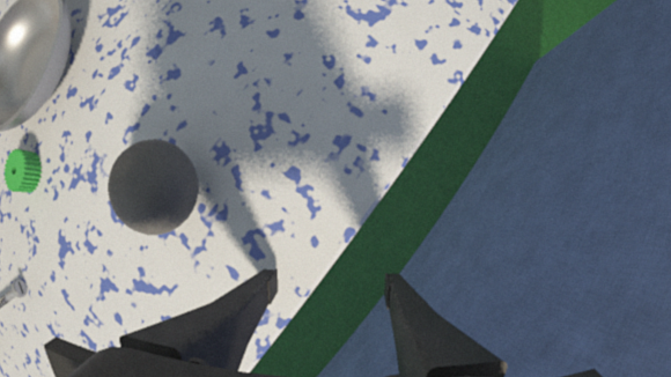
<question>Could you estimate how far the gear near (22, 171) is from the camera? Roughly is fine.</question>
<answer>13 centimeters</answer>
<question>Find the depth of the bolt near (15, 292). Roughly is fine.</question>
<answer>13 centimeters</answer>
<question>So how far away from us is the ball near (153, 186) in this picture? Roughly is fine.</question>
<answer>11 centimeters</answer>
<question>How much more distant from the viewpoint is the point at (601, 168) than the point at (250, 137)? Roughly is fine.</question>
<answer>26 centimeters</answer>
